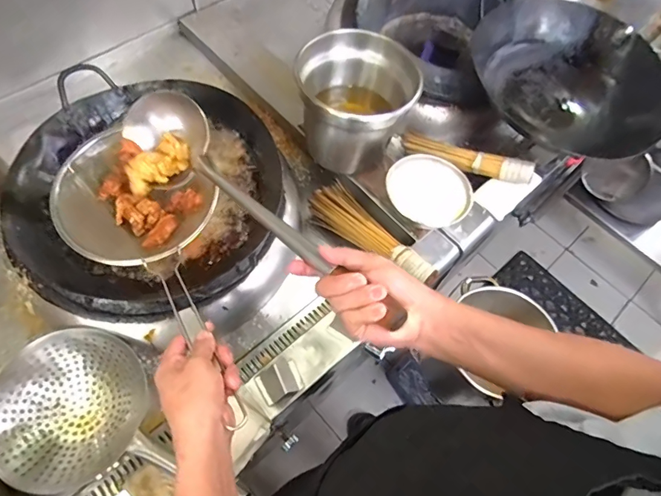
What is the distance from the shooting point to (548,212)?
176.5cm

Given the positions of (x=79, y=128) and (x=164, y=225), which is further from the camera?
(x=79, y=128)

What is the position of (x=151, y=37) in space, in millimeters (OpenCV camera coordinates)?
(-460, -541, 1114)

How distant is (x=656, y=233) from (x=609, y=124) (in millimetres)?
839

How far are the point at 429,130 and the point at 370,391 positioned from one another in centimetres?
85.9

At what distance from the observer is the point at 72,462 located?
2.153 feet

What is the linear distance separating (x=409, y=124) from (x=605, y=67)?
0.43m

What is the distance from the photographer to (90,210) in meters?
0.64

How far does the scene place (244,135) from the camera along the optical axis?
2.587ft

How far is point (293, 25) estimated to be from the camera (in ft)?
4.00

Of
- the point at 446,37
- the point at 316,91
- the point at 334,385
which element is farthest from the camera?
the point at 334,385

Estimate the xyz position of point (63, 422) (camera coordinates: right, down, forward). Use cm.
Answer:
(-42.5, 27.7, 69.1)

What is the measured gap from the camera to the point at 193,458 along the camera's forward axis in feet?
1.24

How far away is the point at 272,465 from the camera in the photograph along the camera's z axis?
1316 mm

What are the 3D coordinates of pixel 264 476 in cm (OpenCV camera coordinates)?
(-19.8, 68.9, 131.1)

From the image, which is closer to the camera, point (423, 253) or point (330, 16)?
point (423, 253)

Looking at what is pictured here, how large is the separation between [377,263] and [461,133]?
0.69m

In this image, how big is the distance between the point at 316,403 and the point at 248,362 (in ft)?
2.17

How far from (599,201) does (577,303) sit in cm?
39.2

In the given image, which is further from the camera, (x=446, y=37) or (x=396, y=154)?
(x=446, y=37)

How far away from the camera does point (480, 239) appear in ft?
2.94

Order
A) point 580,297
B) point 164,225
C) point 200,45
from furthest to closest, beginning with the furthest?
1. point 580,297
2. point 200,45
3. point 164,225

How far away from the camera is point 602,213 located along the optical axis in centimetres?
151.8
